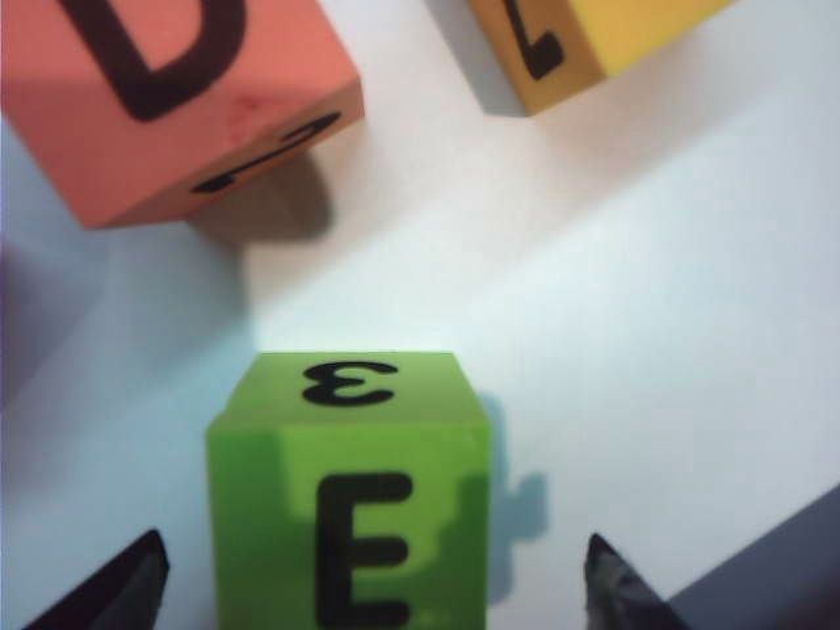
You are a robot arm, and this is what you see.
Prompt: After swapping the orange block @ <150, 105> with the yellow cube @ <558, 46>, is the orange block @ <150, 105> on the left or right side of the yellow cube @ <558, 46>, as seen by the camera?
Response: right

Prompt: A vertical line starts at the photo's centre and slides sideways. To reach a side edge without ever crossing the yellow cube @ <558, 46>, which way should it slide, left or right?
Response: left

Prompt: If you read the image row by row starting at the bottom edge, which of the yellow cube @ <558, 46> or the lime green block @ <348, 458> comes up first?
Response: the lime green block

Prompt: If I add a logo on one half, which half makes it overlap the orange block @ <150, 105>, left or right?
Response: left

